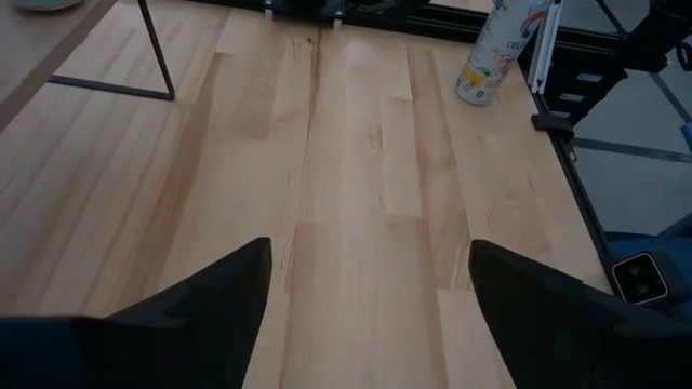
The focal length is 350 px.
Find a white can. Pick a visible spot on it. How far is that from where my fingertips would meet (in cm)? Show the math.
Where the fingertips would meet: at (380, 259), depth ≈ 11.0 cm
White can: at (515, 16), depth ≈ 39.3 cm
Ahead = object depth - fingertip depth = 39.3 - 11.0 = 28.3 cm
Right of the fingertips ≈ 17.9 cm
Down from the fingertips ≈ -22.5 cm
Straight-line distance = √(ahead² + right² + down²) = √(28.3² + 17.9² + (-22.5)²) = 40.3 cm
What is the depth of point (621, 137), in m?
1.837
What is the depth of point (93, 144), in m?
0.366
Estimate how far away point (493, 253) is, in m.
0.094
